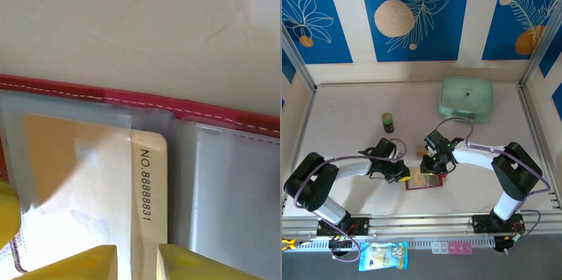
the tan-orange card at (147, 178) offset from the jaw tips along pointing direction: 0.4 inches
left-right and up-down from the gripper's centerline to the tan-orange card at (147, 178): right by 0.1 inches; up by 0.8 inches
